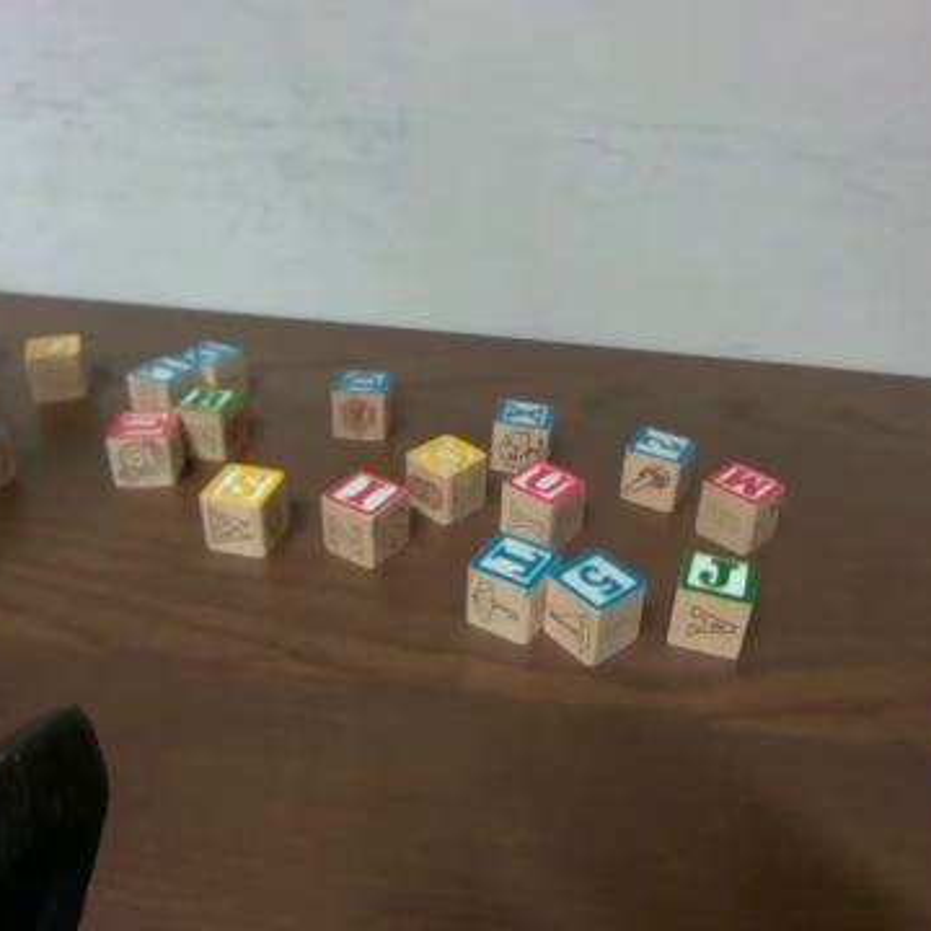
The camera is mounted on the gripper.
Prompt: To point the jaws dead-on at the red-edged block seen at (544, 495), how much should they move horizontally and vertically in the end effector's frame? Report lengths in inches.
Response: Right 0.7 inches, then down 4.1 inches.

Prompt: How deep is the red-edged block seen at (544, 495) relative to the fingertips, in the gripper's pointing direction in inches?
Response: Approx. 10.9 inches.

